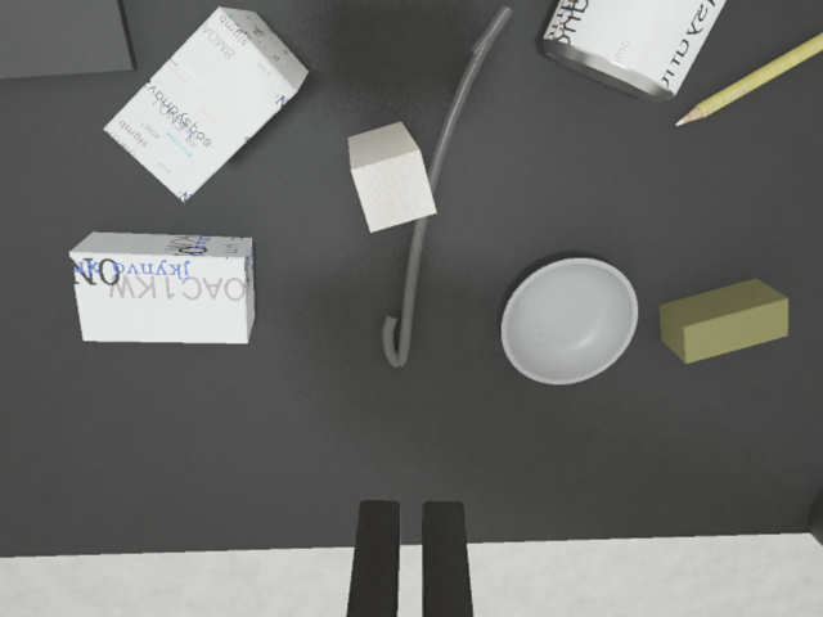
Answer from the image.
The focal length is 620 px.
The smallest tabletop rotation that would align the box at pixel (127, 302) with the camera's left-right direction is 4 degrees.
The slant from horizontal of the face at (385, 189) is 0 degrees.
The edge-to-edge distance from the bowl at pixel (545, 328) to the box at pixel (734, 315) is 22 millimeters.
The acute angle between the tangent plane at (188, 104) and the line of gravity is 90 degrees.
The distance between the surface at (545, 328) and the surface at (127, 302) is 234 millimeters.
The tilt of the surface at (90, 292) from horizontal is 0 degrees.
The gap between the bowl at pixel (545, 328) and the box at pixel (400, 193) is 83 millimeters.
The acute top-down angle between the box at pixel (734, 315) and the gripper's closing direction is 15 degrees.
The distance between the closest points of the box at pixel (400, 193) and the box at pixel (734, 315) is 174 millimeters.
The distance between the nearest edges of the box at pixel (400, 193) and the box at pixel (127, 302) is 67 millimeters.
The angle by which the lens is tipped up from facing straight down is 25 degrees.
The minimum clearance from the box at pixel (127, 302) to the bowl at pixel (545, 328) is 141 millimeters.
